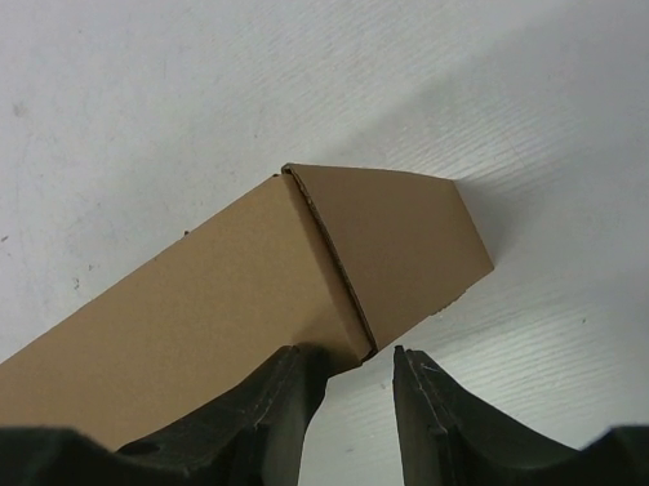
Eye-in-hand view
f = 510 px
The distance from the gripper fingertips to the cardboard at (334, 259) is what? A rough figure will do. 2 cm
